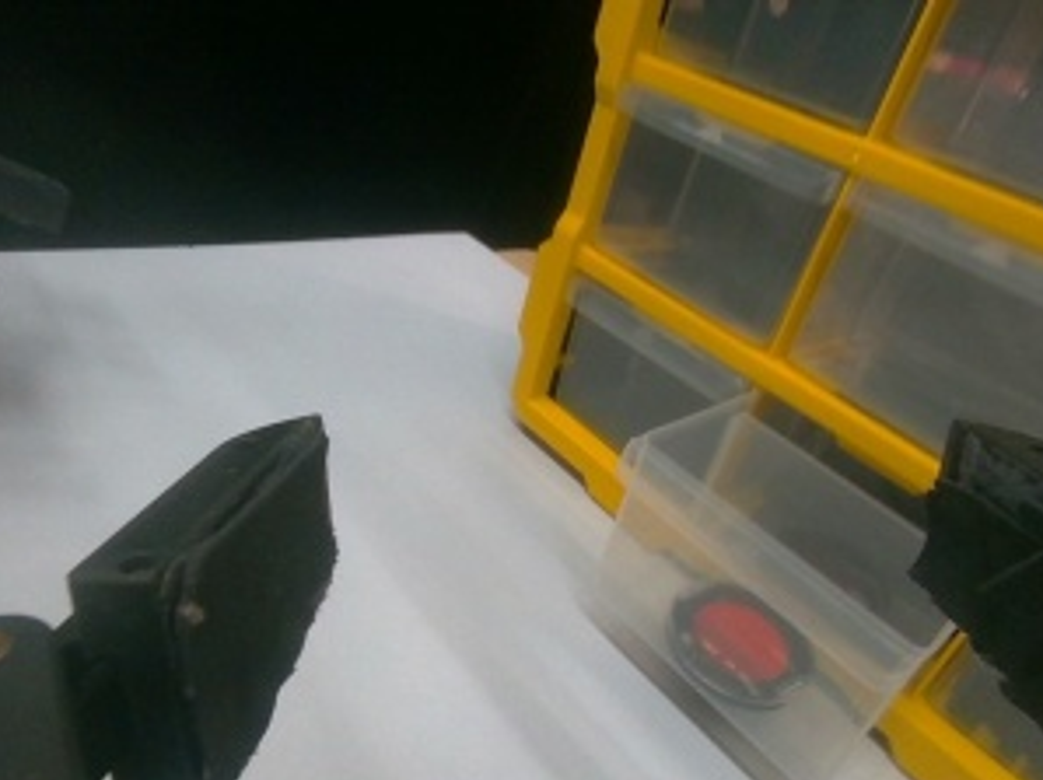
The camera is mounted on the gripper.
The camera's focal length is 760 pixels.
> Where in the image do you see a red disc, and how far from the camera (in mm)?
(733, 641), 267 mm
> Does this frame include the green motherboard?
No
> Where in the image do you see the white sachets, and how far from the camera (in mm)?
Not in this picture
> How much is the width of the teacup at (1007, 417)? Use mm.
Not found
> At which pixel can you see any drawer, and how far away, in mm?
(764, 578), 244 mm
